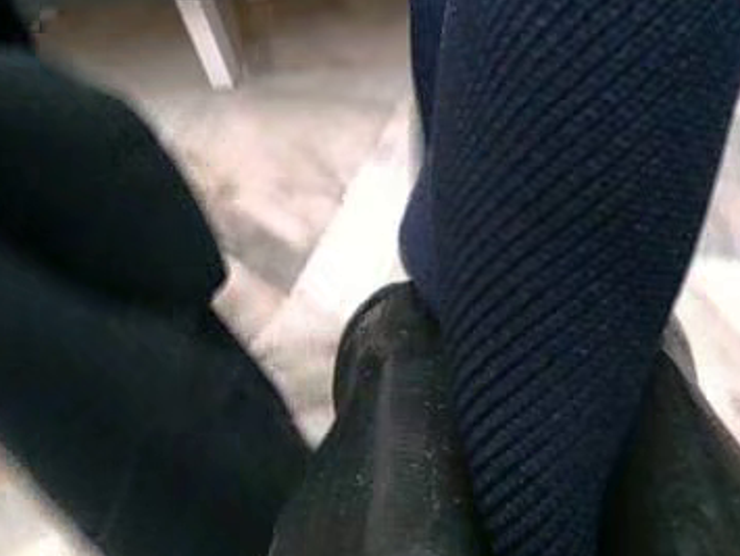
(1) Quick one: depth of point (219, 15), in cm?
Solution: 122.7 cm
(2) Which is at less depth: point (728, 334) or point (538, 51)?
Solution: point (538, 51)
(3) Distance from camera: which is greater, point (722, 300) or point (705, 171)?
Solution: point (722, 300)
